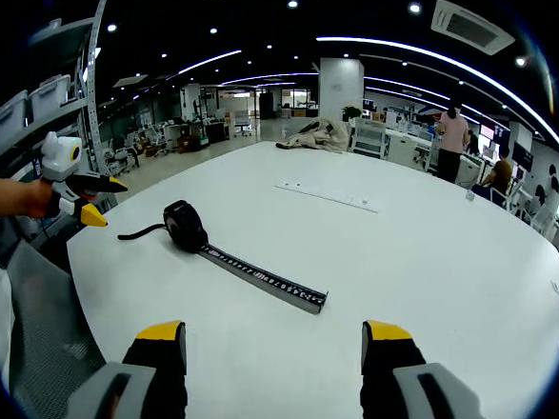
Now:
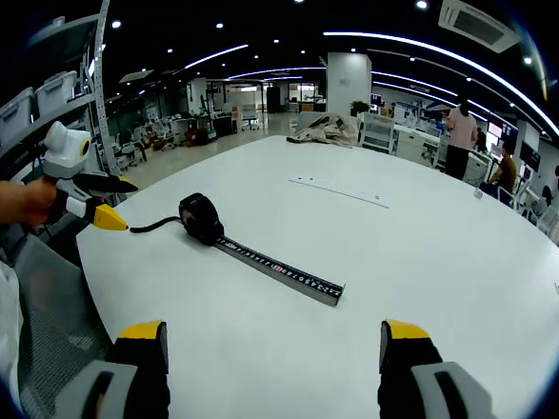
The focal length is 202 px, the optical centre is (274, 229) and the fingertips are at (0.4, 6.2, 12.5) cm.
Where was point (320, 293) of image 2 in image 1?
[302, 301]
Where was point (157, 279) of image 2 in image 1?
[142, 286]
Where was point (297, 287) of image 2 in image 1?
[279, 294]
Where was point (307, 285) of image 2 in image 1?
[289, 292]
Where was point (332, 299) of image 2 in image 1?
[315, 307]
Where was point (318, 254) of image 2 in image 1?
[302, 261]
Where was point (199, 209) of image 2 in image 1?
[182, 216]
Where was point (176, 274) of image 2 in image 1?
[160, 282]
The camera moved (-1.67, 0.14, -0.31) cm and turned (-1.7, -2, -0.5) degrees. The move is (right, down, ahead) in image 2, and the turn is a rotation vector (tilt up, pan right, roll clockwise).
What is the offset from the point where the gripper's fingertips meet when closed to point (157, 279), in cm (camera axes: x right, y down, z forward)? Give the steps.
Match in image 1: (142, 286)
Lens distortion: too large to triangulate
Depth ~ 29.5 cm
Right of the camera ~ -19.9 cm
Down from the camera ~ 8.5 cm
Offset = (right, down, depth) - fingertips = (-19.9, 8.5, 29.5) - (0.4, 6.2, 12.5) = (-20.3, 2.3, 17.0) cm
Between the fingers? no
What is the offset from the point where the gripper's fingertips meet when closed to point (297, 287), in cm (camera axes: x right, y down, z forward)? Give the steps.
Match in image 1: (279, 294)
Lens distortion: small
Corrected for the turn = (279, 294) rotated by (1.7, 2, 0.5) degrees = (285, 288)
Parallax in x = 285 - 297 = -12 px
Pixels from centre = 285 - 274 = 11 px
Depth = (focal length * move right - pixels from centre * move ahead) / parallax = (202 * (-1.67) - 11 * (-0.31)) / (-12) = (-337.34 - (-3.41)) / (-12) = -333.93 / (-12) = 27.8 cm
Right of the camera ~ 3.3 cm
Down from the camera ~ 8.2 cm
Offset = (right, down, depth) - fingertips = (3.3, 8.2, 27.8) - (0.4, 6.2, 12.5) = (2.9, 2.0, 15.3) cm
Between the fingers? no
